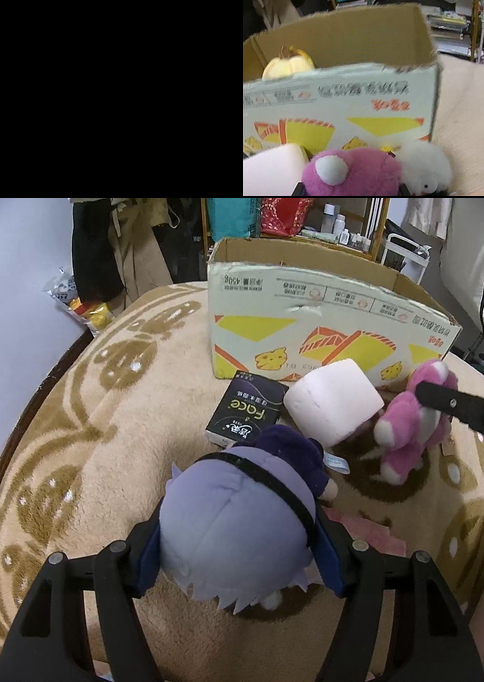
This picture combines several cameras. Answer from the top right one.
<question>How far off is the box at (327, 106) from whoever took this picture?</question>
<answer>~13.1cm</answer>
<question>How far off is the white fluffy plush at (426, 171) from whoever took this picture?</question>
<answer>~11.2cm</answer>
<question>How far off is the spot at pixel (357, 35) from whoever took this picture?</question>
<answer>~24.0cm</answer>
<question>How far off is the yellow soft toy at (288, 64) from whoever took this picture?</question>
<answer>~23.2cm</answer>
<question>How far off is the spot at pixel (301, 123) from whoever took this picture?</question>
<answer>~15.1cm</answer>
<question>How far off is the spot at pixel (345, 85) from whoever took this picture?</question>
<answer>~11.5cm</answer>
